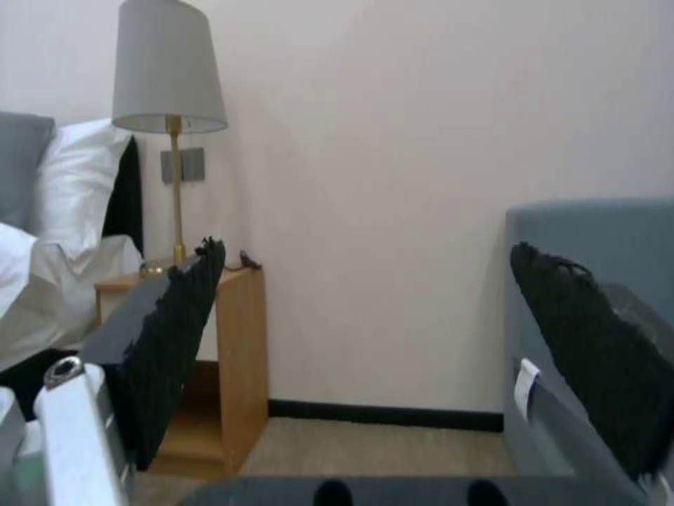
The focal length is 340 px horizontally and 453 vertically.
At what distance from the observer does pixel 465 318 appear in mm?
1146

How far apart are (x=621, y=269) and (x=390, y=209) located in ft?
2.125

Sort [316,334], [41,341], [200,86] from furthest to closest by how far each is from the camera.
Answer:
1. [316,334]
2. [200,86]
3. [41,341]

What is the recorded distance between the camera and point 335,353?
1229mm

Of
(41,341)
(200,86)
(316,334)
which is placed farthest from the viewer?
(316,334)

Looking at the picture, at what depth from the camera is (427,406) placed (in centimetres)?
117.9

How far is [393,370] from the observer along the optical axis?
119.5 cm

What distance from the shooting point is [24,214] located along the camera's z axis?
960mm

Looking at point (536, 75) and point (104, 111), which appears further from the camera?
point (104, 111)

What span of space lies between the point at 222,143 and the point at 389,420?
965 mm

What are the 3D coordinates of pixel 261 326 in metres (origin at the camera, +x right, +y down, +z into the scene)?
(-0.272, 0.198, 1.216)

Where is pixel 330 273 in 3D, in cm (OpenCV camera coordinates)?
(-2.8, 5.6, 122.1)

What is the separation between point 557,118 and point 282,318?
1.032 m

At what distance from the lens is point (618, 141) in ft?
3.405

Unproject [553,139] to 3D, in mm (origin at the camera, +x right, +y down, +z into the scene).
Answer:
(674, -263, 1072)

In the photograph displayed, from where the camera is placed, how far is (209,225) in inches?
51.06

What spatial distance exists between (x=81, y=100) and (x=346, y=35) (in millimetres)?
1076

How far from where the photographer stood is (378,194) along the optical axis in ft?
3.872

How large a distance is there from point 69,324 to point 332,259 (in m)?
0.768

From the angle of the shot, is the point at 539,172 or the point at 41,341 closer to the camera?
the point at 41,341

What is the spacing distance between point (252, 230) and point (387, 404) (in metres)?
0.676

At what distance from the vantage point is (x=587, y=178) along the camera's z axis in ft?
3.478

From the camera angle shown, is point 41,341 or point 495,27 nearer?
point 41,341
